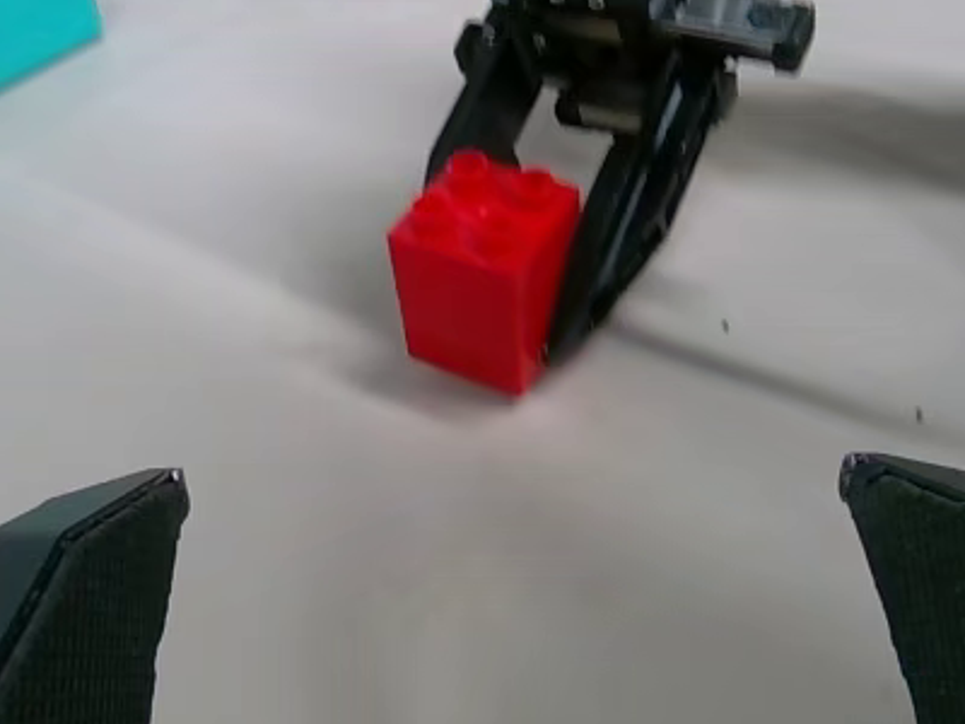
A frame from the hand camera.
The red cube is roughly 1.5 in across.
